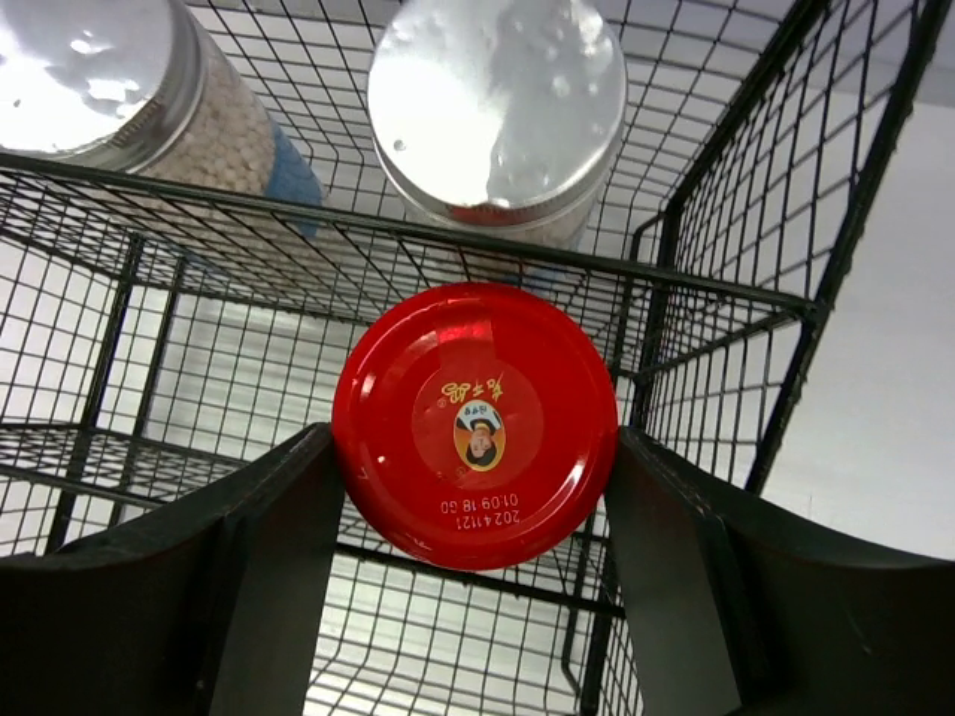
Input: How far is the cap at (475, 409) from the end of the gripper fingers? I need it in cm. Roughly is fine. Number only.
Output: 2
